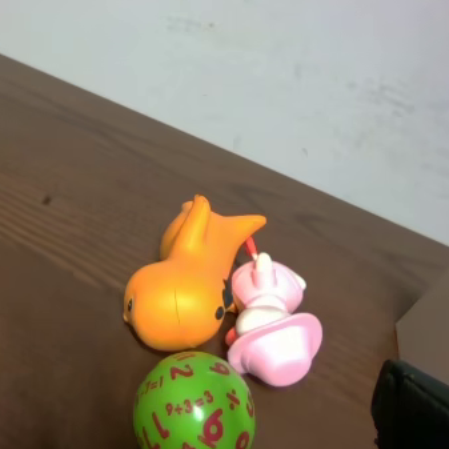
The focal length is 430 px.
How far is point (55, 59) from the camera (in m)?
0.63
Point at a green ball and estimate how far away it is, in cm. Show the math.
Position in the image: (195, 424)
Edges: (133, 410), (252, 410)
Span in pixels = 252 - 133 = 119 px
Actual span ≈ 6.2 cm
Distance = focal length · actual span / span in pixels = 430 · 6.2 / 119 = 22.4 cm
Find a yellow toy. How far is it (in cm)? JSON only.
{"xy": [175, 303], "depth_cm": 27.5}
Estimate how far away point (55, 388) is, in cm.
26.4
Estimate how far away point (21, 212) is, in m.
0.38
